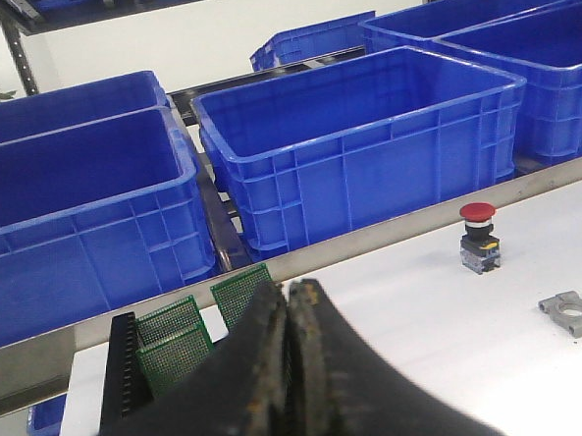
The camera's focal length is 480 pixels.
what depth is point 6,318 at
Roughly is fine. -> About 57 cm.
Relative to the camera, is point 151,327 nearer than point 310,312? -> No.
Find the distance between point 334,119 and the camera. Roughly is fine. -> About 92 cm.
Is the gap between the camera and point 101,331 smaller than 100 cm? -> Yes.
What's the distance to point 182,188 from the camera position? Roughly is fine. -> About 56 cm.
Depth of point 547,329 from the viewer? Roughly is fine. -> About 47 cm.
